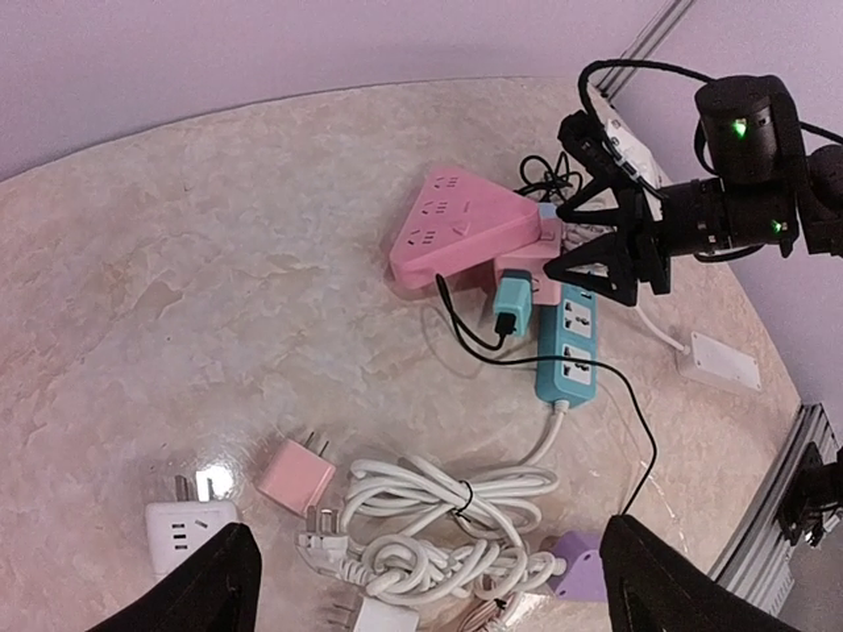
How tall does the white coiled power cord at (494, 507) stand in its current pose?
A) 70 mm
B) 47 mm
A
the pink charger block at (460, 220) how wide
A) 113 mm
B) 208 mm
A
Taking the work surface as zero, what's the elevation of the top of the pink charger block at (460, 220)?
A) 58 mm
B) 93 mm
B
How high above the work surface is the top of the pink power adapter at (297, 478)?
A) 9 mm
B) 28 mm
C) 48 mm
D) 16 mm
B
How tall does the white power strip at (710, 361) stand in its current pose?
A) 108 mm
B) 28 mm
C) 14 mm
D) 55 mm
B
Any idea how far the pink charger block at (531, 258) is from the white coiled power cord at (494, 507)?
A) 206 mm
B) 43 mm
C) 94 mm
A
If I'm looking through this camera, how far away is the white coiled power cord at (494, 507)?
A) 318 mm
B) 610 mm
A
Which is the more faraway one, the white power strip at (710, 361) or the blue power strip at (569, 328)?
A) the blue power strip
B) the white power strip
B
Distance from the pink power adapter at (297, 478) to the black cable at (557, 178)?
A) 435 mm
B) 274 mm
A
